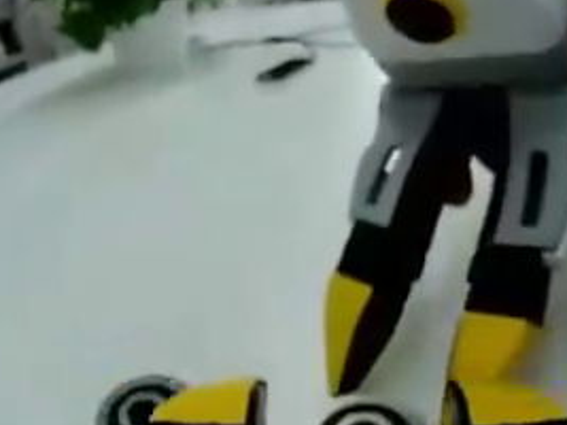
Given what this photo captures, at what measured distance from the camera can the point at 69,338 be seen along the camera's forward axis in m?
0.21

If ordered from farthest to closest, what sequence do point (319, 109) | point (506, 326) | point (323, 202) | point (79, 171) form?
1. point (319, 109)
2. point (79, 171)
3. point (323, 202)
4. point (506, 326)

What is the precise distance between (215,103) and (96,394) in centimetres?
41.6

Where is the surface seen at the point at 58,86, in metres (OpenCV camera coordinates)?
(-0.459, -0.238, 0.802)

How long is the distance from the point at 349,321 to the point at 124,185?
0.846ft

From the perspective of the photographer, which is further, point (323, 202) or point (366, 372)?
point (323, 202)

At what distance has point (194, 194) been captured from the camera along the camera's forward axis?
330mm

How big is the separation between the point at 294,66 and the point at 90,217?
0.41m

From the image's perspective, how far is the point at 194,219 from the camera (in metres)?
0.30

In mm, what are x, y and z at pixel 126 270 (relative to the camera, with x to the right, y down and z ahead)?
(-94, 35, 256)

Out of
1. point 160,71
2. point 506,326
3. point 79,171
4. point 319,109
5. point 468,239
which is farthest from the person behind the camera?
point 160,71

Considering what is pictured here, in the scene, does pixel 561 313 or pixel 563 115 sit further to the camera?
pixel 561 313

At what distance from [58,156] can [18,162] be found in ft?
0.18

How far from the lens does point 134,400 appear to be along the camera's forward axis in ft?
0.49

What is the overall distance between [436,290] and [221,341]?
10.6cm

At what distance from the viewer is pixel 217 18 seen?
4.497 feet

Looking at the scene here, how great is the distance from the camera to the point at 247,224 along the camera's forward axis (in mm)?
287

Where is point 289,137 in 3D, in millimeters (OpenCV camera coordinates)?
(5, -69, 409)

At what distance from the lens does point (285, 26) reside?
103.6 cm

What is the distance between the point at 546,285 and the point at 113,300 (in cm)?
20.8

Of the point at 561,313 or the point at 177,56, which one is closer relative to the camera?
the point at 561,313

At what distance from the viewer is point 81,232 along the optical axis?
0.30 metres

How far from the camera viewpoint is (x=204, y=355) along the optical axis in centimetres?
19.5
